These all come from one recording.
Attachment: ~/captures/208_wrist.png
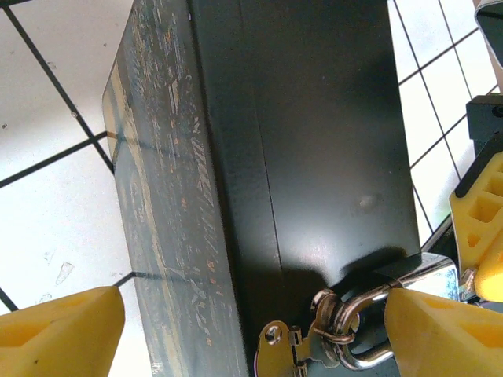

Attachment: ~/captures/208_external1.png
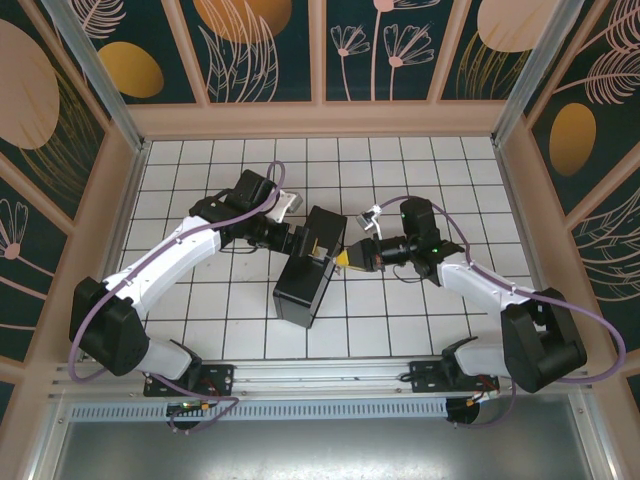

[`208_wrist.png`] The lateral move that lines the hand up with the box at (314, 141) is 1.8 cm right.
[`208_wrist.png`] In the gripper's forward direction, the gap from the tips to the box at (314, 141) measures 2.2 cm.
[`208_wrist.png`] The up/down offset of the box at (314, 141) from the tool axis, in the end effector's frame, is 4.4 cm up.
